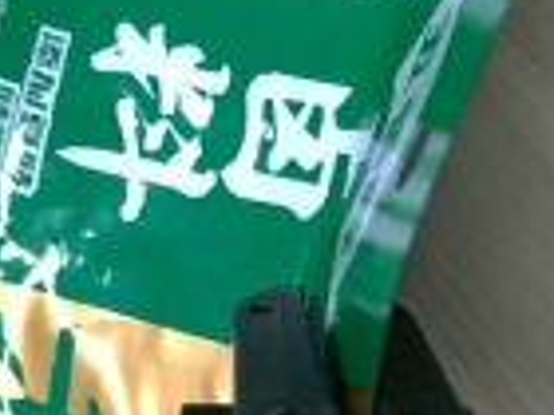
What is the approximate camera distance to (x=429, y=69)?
0.09m

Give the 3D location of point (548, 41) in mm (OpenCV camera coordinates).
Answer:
(37, -22, 122)

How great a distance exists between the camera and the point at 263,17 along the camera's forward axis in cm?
13.0

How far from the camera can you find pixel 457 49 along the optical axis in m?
0.08

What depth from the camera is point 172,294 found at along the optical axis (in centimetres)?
12.8

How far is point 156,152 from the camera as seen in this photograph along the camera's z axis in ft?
0.44

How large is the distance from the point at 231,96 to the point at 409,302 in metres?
0.04

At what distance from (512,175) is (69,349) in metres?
0.07

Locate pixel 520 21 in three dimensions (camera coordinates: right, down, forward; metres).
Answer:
(0.034, -0.026, 0.125)

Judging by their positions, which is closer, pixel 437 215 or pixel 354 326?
pixel 354 326

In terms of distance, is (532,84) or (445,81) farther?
(532,84)

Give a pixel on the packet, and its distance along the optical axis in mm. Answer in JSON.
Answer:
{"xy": [184, 73], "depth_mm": 133}

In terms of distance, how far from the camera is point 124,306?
5.15 inches

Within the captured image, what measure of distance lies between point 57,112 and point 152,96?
1.7 centimetres

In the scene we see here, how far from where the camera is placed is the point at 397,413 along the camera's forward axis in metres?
0.07

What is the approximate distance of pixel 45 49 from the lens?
0.14 meters

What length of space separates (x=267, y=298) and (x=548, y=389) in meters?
0.04
